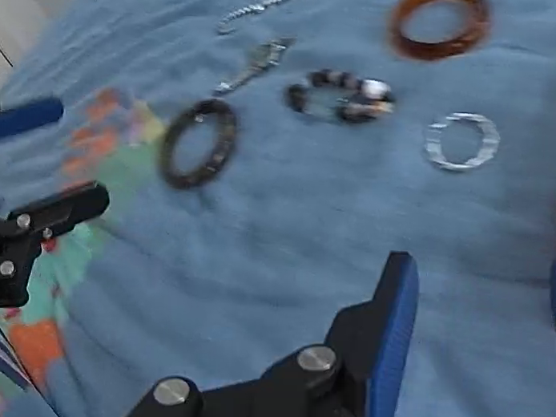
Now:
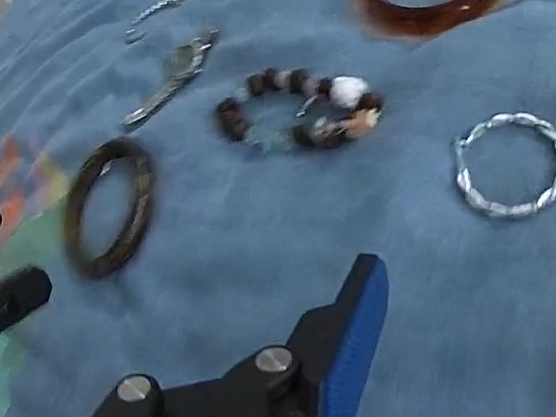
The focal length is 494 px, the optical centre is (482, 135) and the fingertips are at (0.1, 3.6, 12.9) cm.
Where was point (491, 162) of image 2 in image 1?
[450, 139]
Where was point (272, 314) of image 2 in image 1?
[308, 213]
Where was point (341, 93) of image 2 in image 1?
[369, 90]
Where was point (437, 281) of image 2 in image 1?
[405, 198]
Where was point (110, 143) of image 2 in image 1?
[203, 102]
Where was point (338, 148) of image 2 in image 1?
[362, 122]
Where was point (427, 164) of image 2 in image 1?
[413, 136]
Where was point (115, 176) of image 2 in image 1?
[206, 124]
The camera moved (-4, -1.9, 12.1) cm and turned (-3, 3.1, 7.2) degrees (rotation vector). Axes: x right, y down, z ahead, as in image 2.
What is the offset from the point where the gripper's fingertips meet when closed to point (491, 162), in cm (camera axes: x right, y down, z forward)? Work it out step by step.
Same point in image 1: (450, 139)
Lens distortion: small
Without the rotation = (450, 139) rotated by (3, -3.1, -7.2) degrees = (422, 119)
Shift in x = 422 - 491 = -69 px
Pixels from centre = 422 - 482 = -60 px
Depth = (focal length × move right - pixels from centre × move ahead) / shift = (494 × (-4) - (-60) × 12.1) / (-69) = (-1976 - (-726)) / (-69) = -1250 / (-69) = 18.1 cm
Right of the camera = (x - centre x) × depth / focal length = (491 - 482) × 18.1 / 494 = 0.3 cm
Down from the camera = (y - centre y) × depth / focal length = (162 - 135) × 18.1 / 494 = 1.0 cm
From the fingertips = (right, down, depth) - fingertips = (0.3, 1.0, 18.1) - (0.1, 3.6, 12.9) = (0.2, -2.6, 5.2) cm
Between the fingers? no
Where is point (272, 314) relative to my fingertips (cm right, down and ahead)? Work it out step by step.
Same point in image 1: (308, 213)
Lens distortion: too large to triangulate
Depth ≈ 16.0 cm
Right of the camera ≈ -7.7 cm
Down from the camera ≈ 6.5 cm
From the fingertips = (right, down, depth) - fingertips = (-7.7, 6.5, 16.0) - (0.1, 3.6, 12.9) = (-7.8, 2.9, 3.1) cm
Between the fingers? no
